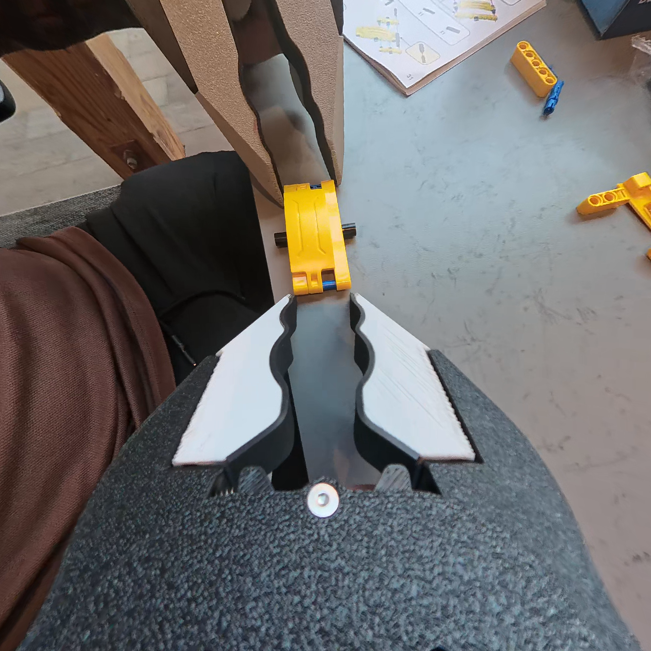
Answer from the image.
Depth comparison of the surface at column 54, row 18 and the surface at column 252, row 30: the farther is the surface at column 54, row 18.
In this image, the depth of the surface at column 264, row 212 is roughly seven inches.
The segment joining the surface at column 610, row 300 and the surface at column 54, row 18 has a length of sixteen inches.
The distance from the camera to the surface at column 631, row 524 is five inches.
